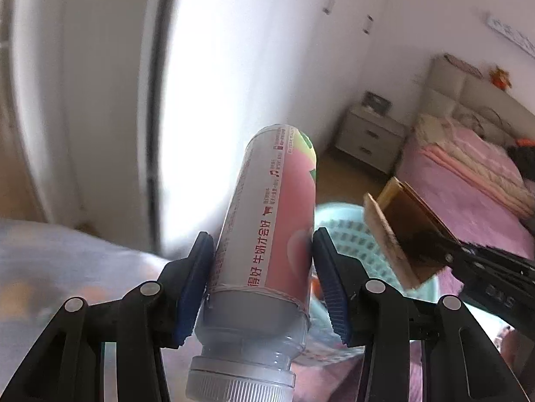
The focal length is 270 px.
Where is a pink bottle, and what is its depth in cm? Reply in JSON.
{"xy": [269, 231], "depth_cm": 10.8}
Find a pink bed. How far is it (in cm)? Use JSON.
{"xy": [476, 179], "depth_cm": 114.6}
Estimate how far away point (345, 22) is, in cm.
113.5
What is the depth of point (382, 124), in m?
1.878
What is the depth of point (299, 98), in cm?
111.7
